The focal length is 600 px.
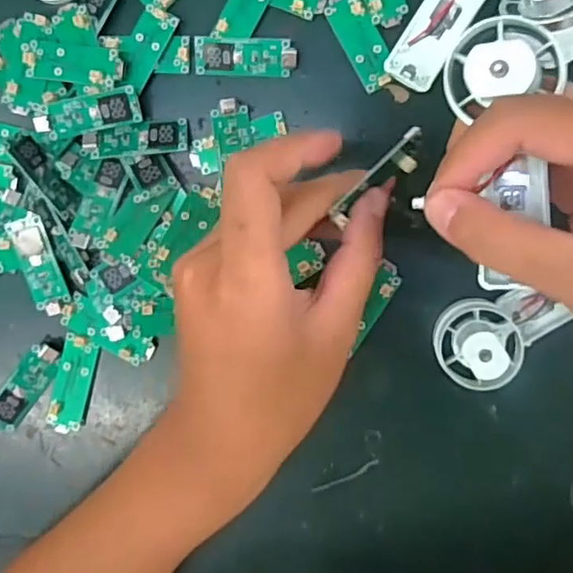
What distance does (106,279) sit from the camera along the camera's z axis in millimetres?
309

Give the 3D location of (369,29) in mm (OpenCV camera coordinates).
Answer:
(41, -127, 278)

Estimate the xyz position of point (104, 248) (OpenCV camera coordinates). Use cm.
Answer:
(-9.0, -2.1, 30.1)

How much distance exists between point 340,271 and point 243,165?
0.061m

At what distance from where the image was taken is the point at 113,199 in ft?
0.993

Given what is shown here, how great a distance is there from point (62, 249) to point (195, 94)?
0.341 ft

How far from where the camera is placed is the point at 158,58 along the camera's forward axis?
293mm

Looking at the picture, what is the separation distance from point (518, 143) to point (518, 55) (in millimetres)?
28

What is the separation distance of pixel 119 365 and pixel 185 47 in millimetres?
170

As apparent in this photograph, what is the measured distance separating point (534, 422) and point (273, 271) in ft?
0.601

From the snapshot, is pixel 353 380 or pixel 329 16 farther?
pixel 353 380

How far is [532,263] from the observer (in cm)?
18.6

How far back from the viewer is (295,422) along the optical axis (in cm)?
24.1

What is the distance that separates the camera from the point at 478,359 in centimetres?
27.8

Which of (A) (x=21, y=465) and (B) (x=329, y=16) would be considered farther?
(A) (x=21, y=465)

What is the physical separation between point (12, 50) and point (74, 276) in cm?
12.2

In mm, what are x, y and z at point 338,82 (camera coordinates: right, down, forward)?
(26, -103, 289)

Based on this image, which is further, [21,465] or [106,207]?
[21,465]

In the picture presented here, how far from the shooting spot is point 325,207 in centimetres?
22.8

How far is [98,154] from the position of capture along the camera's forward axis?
0.975 feet

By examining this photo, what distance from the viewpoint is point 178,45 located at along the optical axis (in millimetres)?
290
